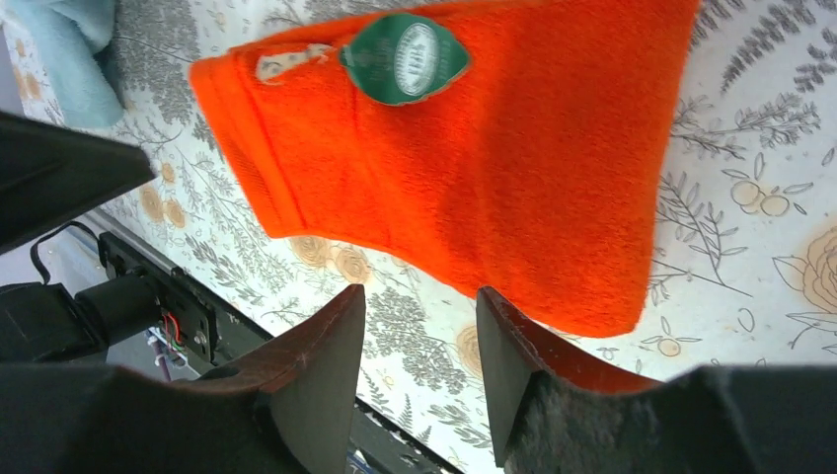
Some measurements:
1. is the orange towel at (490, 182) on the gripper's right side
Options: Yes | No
Yes
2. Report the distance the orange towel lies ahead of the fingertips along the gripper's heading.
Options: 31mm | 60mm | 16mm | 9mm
60mm
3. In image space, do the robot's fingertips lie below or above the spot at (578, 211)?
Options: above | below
below
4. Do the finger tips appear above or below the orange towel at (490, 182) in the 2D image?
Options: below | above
below
